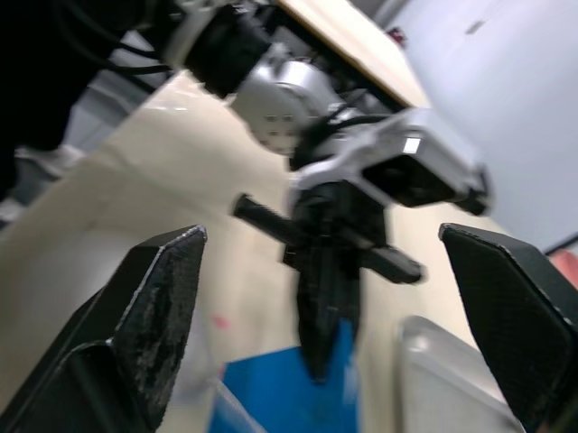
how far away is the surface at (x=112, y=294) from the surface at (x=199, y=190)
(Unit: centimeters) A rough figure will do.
about 23 centimeters
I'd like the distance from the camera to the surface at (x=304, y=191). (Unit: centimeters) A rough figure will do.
about 21 centimeters
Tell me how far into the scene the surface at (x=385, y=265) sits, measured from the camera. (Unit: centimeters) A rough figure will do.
about 19 centimeters
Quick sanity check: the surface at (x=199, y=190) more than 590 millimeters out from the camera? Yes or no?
no
